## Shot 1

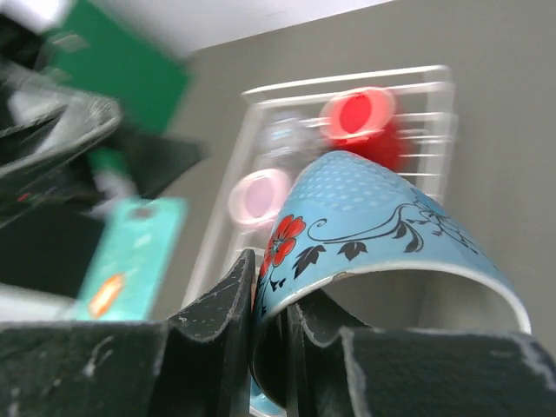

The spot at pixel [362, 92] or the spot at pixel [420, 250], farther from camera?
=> The spot at pixel [362, 92]
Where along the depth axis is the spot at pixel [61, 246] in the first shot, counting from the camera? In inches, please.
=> 28.3 in
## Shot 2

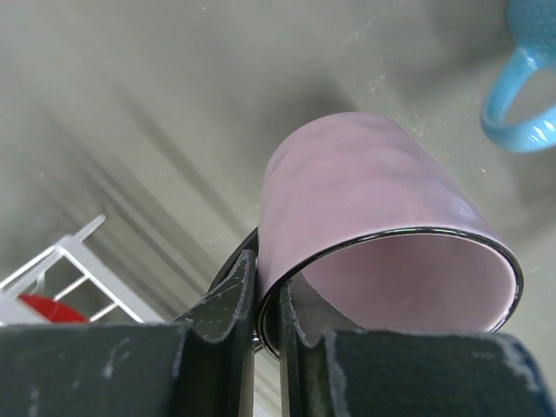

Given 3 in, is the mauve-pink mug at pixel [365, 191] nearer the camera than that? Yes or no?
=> No
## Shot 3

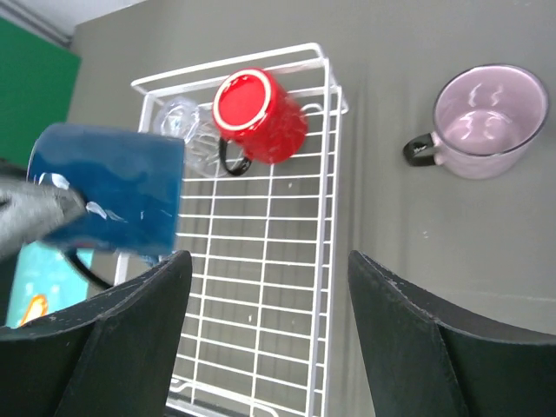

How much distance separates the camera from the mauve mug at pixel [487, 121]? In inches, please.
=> 14.7 in
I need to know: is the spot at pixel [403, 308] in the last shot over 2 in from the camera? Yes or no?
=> Yes
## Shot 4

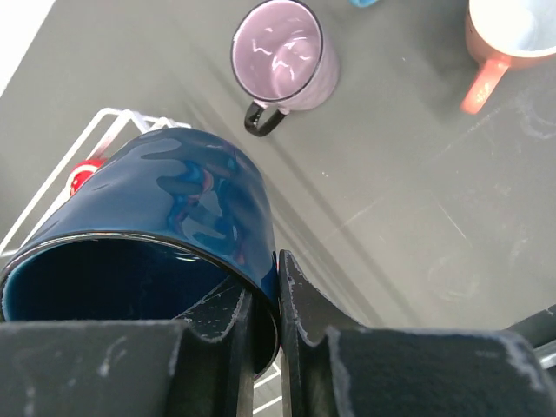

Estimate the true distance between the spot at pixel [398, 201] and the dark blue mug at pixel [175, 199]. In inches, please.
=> 11.9 in
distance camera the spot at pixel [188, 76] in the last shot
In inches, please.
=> 17.2 in
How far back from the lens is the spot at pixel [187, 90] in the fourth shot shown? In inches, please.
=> 17.3 in
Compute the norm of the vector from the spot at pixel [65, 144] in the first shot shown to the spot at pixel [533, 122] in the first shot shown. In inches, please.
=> 19.4 in
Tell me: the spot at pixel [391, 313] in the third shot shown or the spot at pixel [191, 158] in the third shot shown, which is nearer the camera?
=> The spot at pixel [391, 313] in the third shot shown
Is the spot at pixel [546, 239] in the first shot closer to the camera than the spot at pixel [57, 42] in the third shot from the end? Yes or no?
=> No
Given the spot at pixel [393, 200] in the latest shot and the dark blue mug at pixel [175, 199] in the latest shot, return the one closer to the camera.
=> The dark blue mug at pixel [175, 199] in the latest shot
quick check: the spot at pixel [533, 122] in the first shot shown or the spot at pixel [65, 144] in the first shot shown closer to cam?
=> The spot at pixel [65, 144] in the first shot shown
